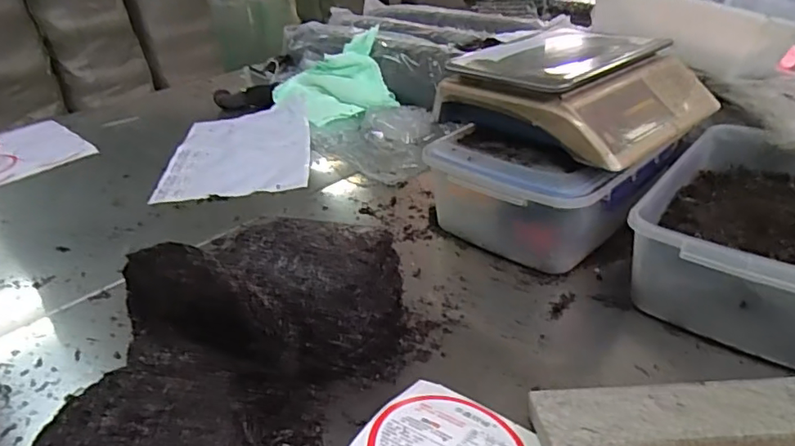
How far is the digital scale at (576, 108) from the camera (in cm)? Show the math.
Endpoints: (440, 81), (715, 112)
Real span ≈ 45.1 cm
Span in pixels = √((715 - 440)² + (112 - 81)²) = 277 px
Focal length ≈ 550 px
Distance = focal length · real span / span in pixels = 550 · 45.1 / 277 = 89.5 cm
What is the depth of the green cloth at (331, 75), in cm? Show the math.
Endpoints: (272, 97), (380, 68)
Real span ≈ 29.8 cm
Span in pixels = √((380 - 272)² + (97 - 68)²) = 112 px
Distance = focal length · real span / span in pixels = 550 · 29.8 / 112 = 146.3 cm
